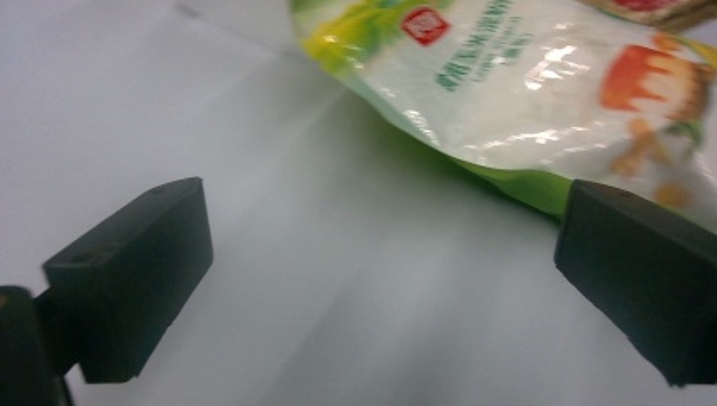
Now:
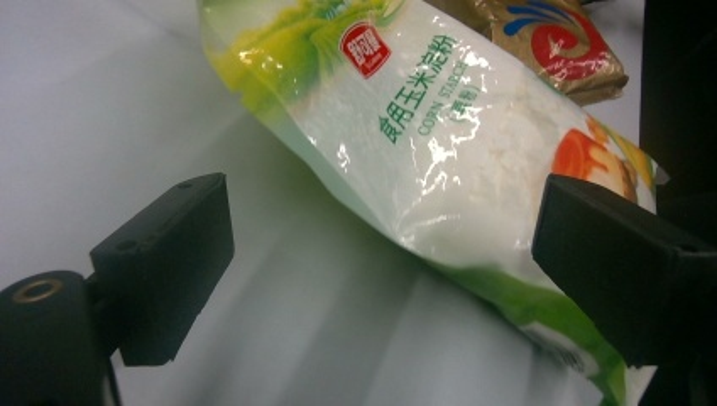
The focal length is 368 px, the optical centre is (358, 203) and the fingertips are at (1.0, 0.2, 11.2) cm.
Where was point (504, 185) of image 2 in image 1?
[553, 105]
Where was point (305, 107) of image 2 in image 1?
[368, 67]
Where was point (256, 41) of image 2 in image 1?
[330, 28]
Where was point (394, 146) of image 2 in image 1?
[452, 93]
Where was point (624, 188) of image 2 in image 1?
[691, 87]
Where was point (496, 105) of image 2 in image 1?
[548, 44]
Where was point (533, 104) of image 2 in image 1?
[587, 33]
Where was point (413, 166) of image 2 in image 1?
[467, 105]
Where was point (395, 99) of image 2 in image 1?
[452, 59]
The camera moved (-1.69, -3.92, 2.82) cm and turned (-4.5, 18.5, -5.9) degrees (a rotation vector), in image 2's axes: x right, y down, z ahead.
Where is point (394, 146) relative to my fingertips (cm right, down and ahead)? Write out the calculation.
Match in image 1: (452, 93)
Lens distortion: small
With the camera's turn undone = (452, 93) rotated by (4.5, -18.5, 5.9) degrees = (344, 69)
Shift in y = 69 - 146 = -77 px
Pixels from centre = 69 - 203 = -134 px
Depth = (focal length * move down - pixels from centre * move ahead) / shift = (368 * (-3.92) - (-134) * 2.82) / (-77) = (-1442.56 - (-377.88)) / (-77) = -1064.68 / (-77) = 13.8 cm
Right of the camera = (x - centre x) * depth / focal length = (394 - 358) * 13.8 / 368 = 1.4 cm
Down from the camera = (y - centre y) * depth / focal length = (146 - 203) * 13.8 / 368 = -2.1 cm
From the fingertips = (right, down, depth) - fingertips = (1.4, -2.1, 13.8) - (1.0, 0.2, 11.2) = (0.4, -2.3, 2.6) cm
Between the fingers? no
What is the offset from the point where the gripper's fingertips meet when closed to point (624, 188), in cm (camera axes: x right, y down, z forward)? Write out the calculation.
Match in image 1: (691, 87)
Lens distortion: small
With the camera's turn undone = (691, 87) rotated by (4.5, -18.5, 5.9) degrees = (533, 104)
Shift in x = 533 - 624 = -91 px
Pixels from centre = 533 - 358 = 175 px
Depth = (focal length * move right - pixels from centre * move ahead) / shift = (368 * (-1.69) - 175 * 2.82) / (-91) = (-621.92 - 493.5) / (-91) = -1115.42 / (-91) = 12.3 cm
Right of the camera = (x - centre x) * depth / focal length = (624 - 358) * 12.3 / 368 = 8.9 cm
Down from the camera = (y - centre y) * depth / focal length = (188 - 203) * 12.3 / 368 = -0.5 cm
From the fingertips = (right, down, depth) - fingertips = (8.9, -0.5, 12.3) - (1.0, 0.2, 11.2) = (7.9, -0.7, 1.1) cm
Between the fingers? no
